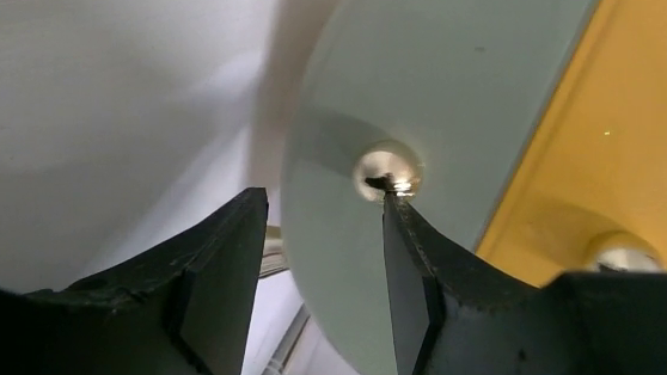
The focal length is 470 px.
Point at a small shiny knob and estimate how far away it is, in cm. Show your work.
Pixel: (390, 167)
Edge pixels: (353, 177), (421, 164)
Size in pixels = √((421 - 353)² + (177 - 164)²) = 69 px
Actual size ≈ 2.2 cm
Depth = focal length · actual size / size in pixels = 470 · 2.2 / 69 = 15.0 cm
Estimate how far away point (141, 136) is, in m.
0.116
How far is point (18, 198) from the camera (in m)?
0.086
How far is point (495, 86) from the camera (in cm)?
13.8
